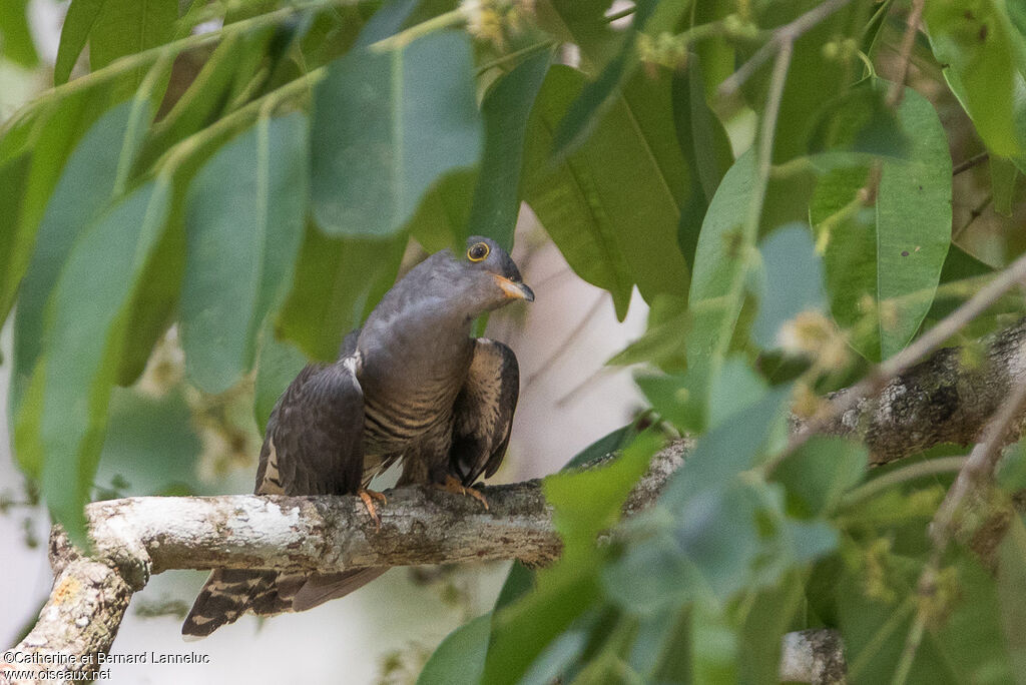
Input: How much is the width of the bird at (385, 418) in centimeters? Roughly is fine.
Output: 12 cm
